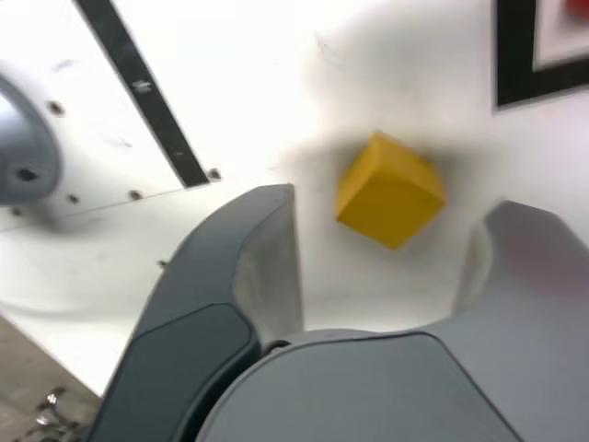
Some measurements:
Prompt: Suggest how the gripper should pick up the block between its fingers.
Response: Align with opposite faces, then close gently.

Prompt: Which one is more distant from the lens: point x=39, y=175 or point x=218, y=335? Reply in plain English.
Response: It would be point x=39, y=175.

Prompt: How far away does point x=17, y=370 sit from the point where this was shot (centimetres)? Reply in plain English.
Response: 214.4 cm or so.

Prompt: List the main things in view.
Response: Gripper, yellow block, white surface, black strips, rounded grey object, partial red object

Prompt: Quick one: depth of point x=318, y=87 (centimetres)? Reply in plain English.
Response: Depth: 19.0 cm.

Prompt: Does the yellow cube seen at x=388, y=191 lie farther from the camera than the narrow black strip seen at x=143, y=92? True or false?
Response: False

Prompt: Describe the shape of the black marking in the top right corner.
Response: L-shaped, with a right-angled corner

